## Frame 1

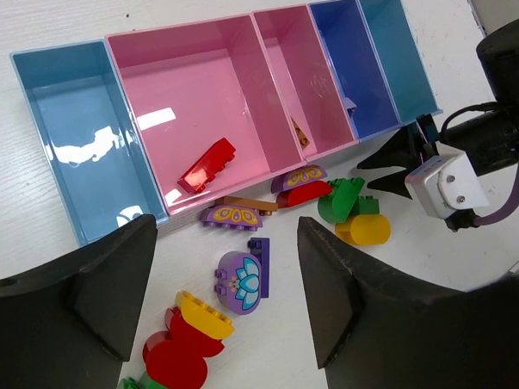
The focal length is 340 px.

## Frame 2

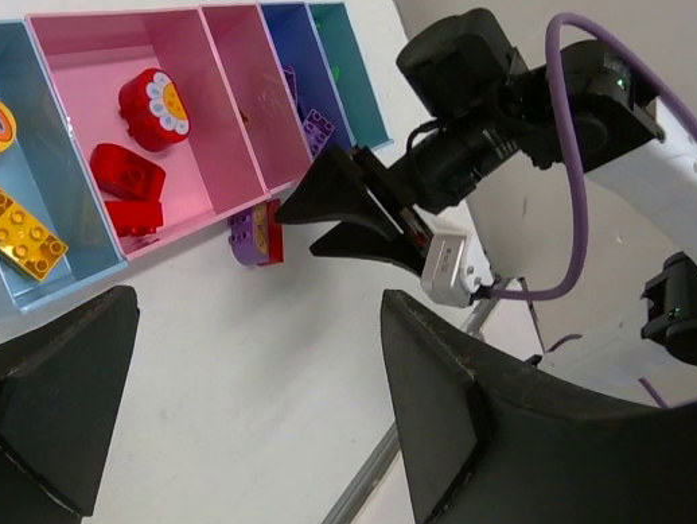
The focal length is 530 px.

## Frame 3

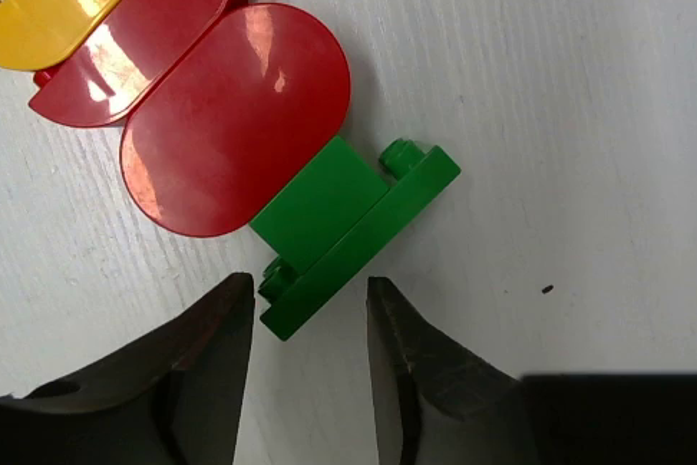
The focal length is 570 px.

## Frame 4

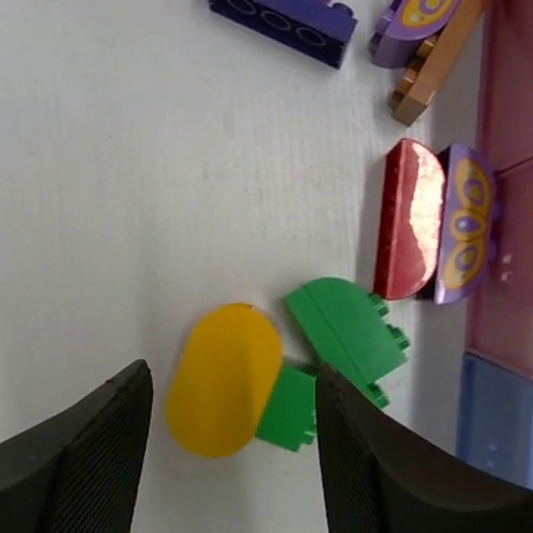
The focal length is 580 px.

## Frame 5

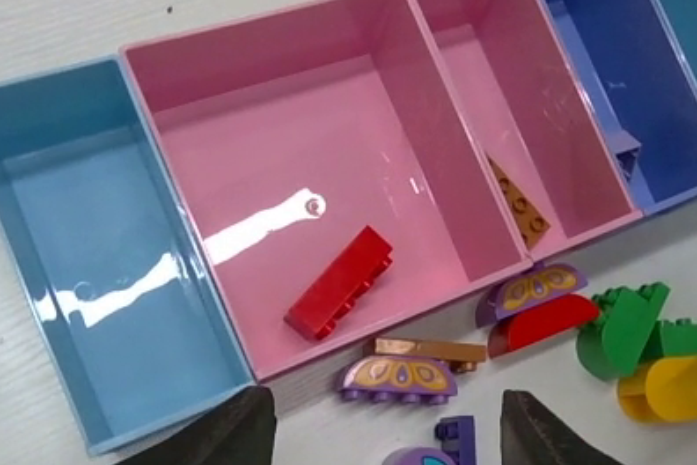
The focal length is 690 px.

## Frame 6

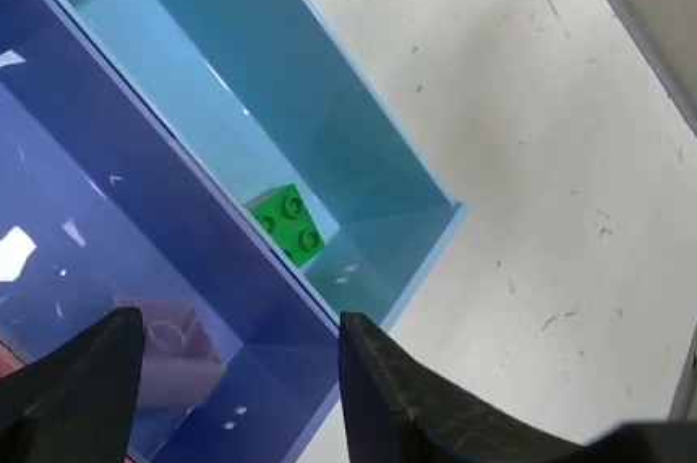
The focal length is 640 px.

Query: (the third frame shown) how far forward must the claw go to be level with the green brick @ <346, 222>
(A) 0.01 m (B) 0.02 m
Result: A
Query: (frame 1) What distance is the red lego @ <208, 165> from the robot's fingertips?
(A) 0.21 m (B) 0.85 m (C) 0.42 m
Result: A
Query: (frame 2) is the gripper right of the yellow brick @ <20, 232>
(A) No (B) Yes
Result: B
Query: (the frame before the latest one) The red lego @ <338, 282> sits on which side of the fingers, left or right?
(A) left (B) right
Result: A
